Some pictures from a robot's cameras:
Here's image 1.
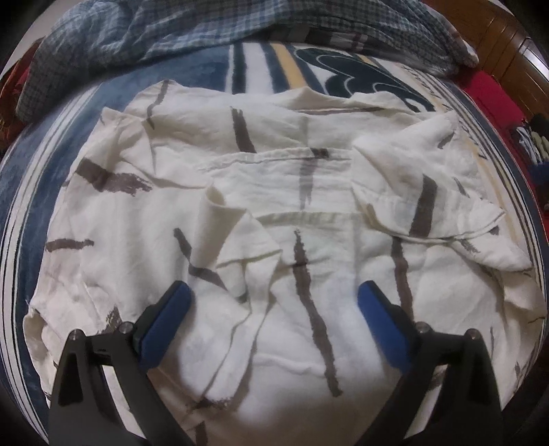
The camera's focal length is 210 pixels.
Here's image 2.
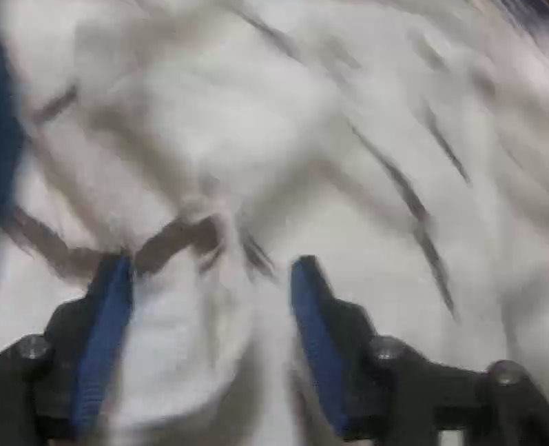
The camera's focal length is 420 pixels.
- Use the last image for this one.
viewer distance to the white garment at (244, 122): 16.9 centimeters
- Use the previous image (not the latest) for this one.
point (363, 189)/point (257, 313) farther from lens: point (363, 189)
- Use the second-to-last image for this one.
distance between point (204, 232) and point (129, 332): 6.5 centimeters
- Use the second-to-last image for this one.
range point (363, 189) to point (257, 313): 9.7 centimeters
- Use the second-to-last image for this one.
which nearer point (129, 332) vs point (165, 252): point (129, 332)
